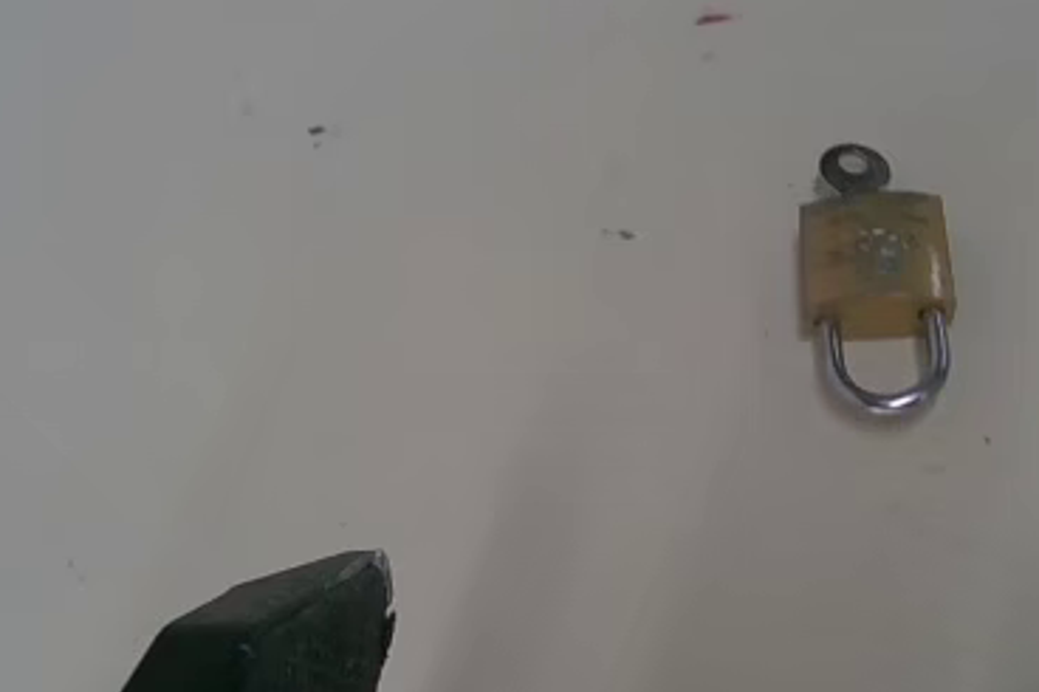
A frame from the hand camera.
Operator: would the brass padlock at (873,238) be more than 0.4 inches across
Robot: yes
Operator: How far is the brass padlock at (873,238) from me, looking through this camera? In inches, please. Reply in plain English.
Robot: The distance between the camera and the brass padlock at (873,238) comes out to 7 inches.
